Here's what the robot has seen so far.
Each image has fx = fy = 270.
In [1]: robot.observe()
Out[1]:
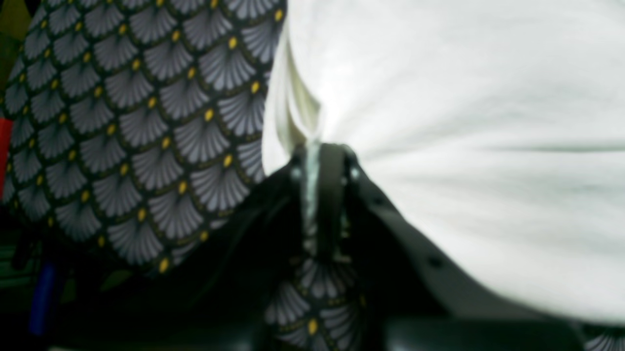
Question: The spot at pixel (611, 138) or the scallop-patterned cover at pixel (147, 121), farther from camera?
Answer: The scallop-patterned cover at pixel (147, 121)

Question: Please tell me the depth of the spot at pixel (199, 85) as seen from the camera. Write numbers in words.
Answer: Fourteen centimetres

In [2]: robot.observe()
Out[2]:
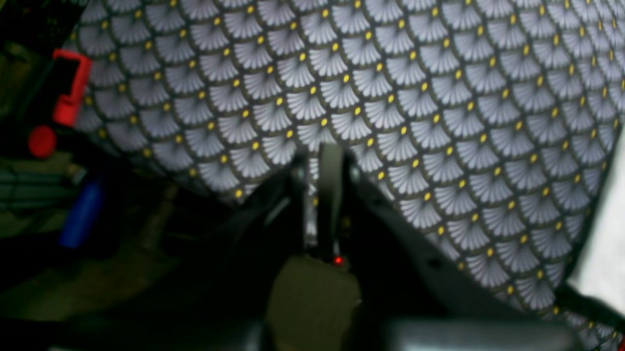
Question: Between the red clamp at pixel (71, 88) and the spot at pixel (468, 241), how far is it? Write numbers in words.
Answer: Thirty-three centimetres

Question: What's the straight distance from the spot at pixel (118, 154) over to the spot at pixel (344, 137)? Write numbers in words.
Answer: Eighteen centimetres

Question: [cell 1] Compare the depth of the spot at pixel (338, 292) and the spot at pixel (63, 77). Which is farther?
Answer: The spot at pixel (63, 77)

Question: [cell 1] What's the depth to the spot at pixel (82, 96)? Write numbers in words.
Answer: Sixteen centimetres

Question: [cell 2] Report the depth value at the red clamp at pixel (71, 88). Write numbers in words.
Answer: Twenty-one centimetres

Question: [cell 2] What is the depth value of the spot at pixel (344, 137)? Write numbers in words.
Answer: Twenty-one centimetres

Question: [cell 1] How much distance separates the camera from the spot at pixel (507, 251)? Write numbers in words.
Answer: Eleven centimetres

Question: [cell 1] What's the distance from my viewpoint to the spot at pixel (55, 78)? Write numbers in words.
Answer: Sixteen centimetres

